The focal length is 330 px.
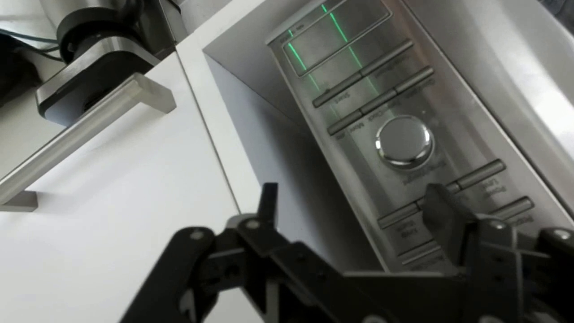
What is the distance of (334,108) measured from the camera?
0.206m

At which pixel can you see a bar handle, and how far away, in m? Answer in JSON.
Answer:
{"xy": [76, 138], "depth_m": 0.232}

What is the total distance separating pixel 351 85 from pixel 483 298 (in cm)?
15.1

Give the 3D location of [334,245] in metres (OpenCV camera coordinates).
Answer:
(0.036, 0.065, 0.261)

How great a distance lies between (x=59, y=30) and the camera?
0.527 meters

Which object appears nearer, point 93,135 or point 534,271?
point 534,271

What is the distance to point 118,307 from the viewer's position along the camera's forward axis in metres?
0.224

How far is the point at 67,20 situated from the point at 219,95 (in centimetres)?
46.8

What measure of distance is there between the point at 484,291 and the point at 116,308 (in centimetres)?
23.0

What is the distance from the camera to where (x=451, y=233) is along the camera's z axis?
13.7cm

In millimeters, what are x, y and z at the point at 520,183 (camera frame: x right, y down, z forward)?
(113, 10, 161)

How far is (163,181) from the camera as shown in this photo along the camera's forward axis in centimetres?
23.0

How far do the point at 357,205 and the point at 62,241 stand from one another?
0.756ft

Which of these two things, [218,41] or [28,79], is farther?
[28,79]

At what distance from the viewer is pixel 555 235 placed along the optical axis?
0.365 feet

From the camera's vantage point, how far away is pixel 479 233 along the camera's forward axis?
116 mm

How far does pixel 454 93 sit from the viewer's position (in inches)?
7.11

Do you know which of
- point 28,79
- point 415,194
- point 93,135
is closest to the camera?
point 415,194
